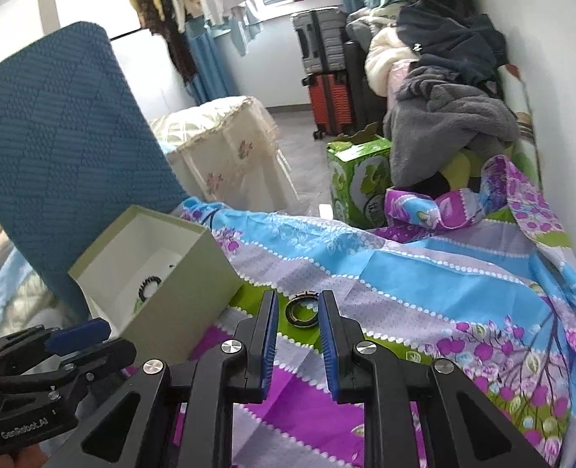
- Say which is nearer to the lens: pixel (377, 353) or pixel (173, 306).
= pixel (377, 353)
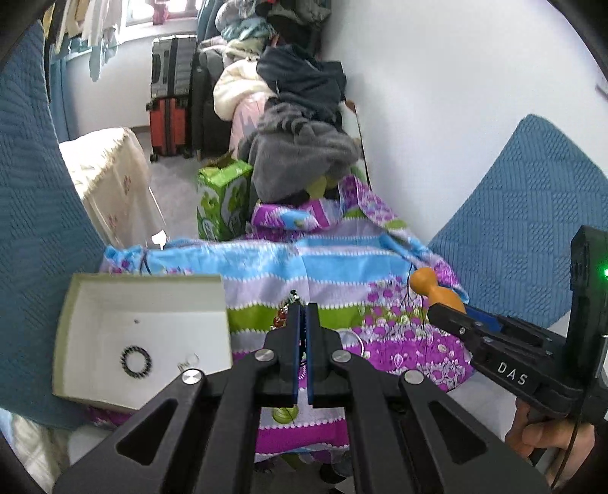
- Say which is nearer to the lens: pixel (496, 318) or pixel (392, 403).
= pixel (392, 403)
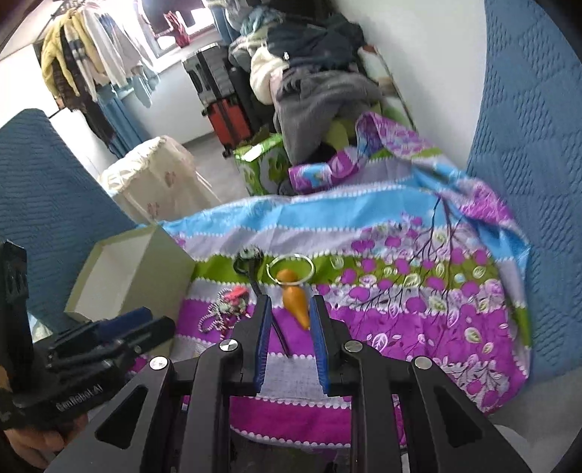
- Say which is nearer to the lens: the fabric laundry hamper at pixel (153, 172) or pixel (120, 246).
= pixel (120, 246)
